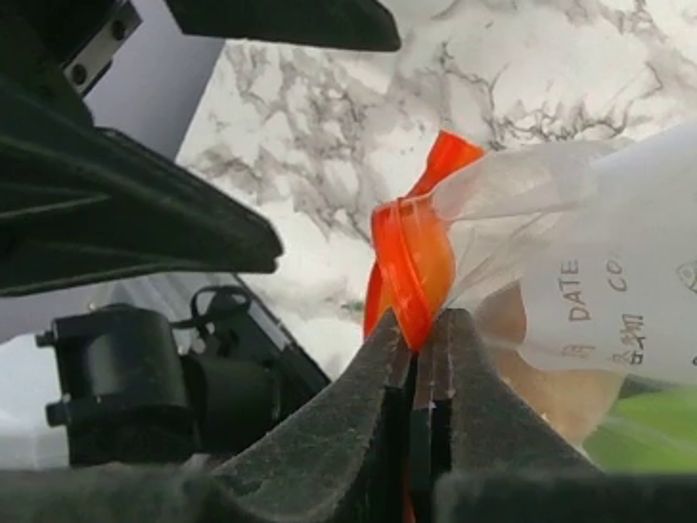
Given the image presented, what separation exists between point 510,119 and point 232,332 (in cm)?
26.3

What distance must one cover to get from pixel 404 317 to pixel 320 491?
0.195 ft

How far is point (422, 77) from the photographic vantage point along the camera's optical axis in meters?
0.51

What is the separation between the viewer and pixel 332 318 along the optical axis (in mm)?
548

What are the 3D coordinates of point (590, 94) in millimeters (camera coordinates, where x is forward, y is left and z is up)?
(415, -126, 87)

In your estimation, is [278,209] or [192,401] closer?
[192,401]

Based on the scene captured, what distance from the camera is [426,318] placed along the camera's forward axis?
130 mm

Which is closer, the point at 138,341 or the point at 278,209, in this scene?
the point at 138,341

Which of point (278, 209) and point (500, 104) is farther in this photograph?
point (278, 209)

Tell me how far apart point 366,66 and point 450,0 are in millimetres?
84

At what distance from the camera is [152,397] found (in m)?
0.48

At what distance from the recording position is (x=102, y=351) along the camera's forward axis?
1.593 ft

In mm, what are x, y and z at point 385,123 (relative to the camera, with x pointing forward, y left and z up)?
(535, -25, 89)

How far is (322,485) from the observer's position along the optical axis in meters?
0.07

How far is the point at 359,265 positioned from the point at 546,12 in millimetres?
196

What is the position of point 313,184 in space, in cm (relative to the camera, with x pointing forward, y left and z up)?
(58.2, 2.2, 5.4)

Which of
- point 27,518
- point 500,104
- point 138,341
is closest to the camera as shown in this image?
point 27,518

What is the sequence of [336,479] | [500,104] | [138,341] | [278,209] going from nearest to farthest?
[336,479], [500,104], [138,341], [278,209]

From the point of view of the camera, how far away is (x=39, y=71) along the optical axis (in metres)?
0.22

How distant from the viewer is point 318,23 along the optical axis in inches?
8.94

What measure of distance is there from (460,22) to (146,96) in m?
0.34

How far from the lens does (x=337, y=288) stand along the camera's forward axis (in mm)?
548

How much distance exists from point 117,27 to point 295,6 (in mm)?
60
